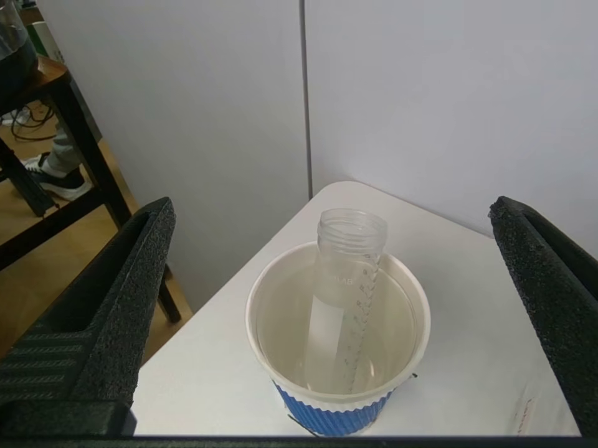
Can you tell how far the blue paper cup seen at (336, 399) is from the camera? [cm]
16.5
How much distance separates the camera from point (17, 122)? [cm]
196.7
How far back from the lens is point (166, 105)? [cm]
50.2
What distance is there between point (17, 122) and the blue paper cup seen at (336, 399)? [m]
2.358
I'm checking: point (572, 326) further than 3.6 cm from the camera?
yep
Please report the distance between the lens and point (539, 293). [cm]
9.8
